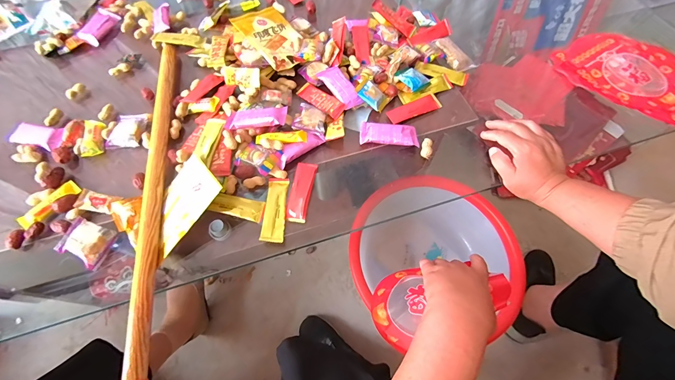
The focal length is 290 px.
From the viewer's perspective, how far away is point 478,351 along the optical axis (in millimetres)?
292

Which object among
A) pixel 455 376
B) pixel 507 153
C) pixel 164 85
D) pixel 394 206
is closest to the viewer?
pixel 455 376

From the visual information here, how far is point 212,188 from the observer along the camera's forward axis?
0.403 meters

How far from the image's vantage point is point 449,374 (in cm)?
27.8

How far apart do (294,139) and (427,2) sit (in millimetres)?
850

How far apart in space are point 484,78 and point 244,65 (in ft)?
2.730

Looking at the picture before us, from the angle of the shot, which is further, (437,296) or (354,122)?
(354,122)

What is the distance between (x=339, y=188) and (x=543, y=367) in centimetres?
69.2

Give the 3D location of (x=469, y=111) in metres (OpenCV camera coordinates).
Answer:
(0.244, -0.145, 0.538)

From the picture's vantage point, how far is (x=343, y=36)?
0.568 m

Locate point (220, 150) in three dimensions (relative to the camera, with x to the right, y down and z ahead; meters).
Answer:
(-0.189, -0.063, 0.471)

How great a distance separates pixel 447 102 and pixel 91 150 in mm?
623

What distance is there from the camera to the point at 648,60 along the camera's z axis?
0.560 metres

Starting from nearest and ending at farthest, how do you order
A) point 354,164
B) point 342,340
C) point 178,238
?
point 178,238, point 342,340, point 354,164

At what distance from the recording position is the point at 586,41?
0.643m

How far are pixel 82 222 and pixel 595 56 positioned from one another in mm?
929

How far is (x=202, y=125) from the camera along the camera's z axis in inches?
20.06

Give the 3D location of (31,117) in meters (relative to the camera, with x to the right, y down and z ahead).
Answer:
(-0.950, -0.225, 0.905)

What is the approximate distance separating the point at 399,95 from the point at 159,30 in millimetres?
517

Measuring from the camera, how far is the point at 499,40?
1.174 m

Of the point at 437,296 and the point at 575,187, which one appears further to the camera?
the point at 575,187

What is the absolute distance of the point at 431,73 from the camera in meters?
0.569

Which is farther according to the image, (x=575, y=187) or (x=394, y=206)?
(x=394, y=206)
